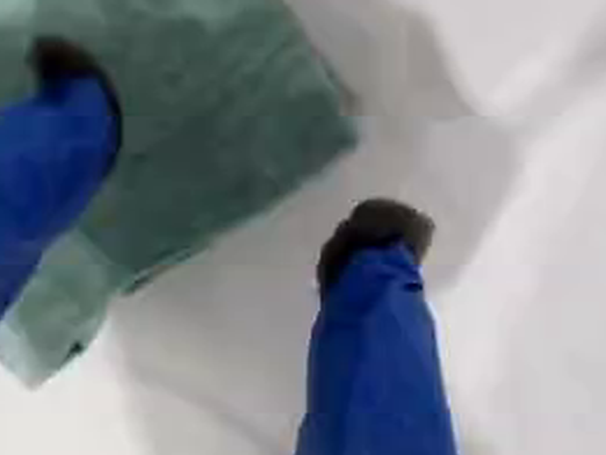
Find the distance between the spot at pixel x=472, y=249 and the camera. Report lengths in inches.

9.2 in

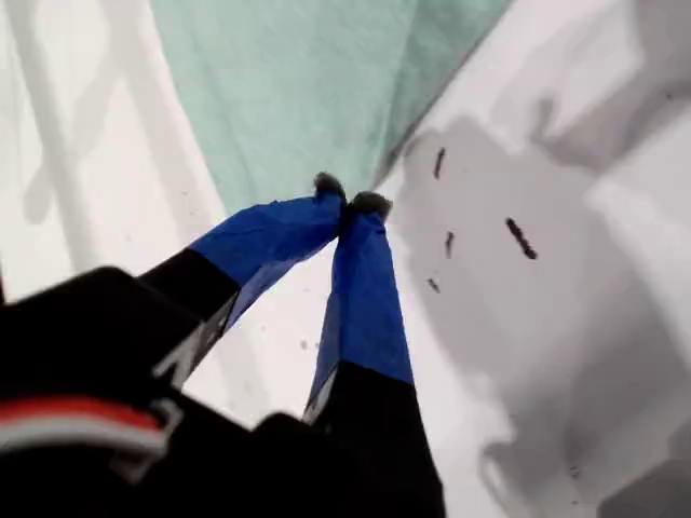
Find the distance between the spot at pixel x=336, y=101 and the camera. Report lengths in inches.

9.1 in

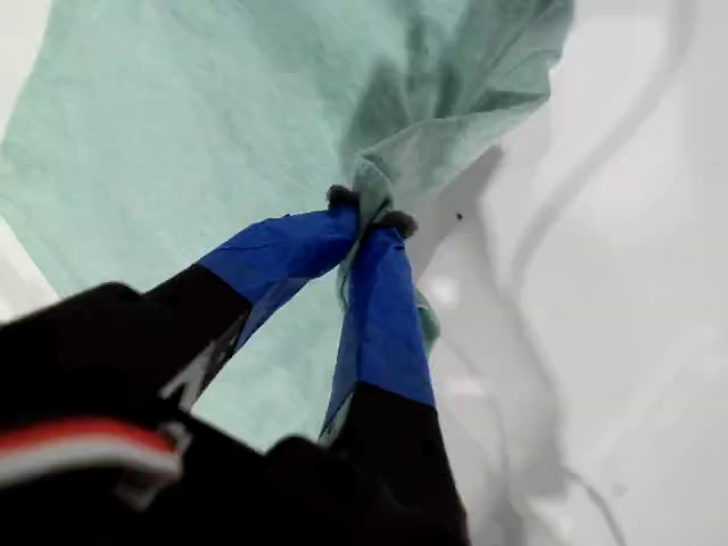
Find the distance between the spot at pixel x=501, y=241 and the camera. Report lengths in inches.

11.5 in

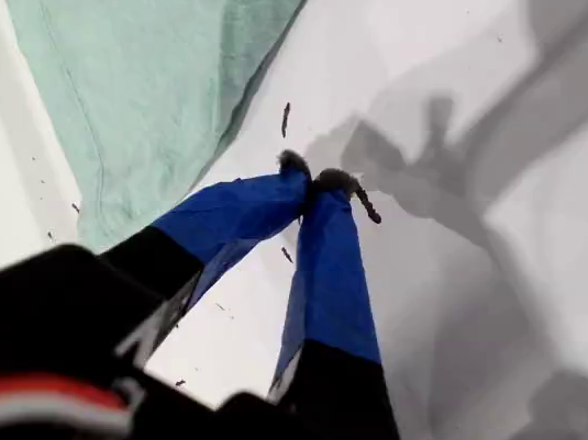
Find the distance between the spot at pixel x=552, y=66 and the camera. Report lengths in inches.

5.7 in

